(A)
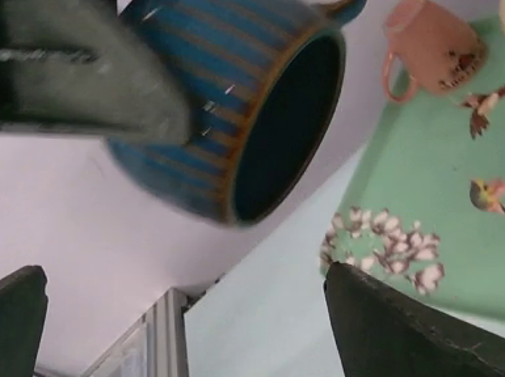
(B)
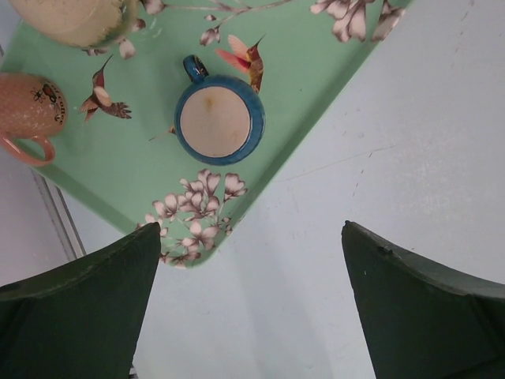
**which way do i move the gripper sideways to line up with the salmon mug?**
left

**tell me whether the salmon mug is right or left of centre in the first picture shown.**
right

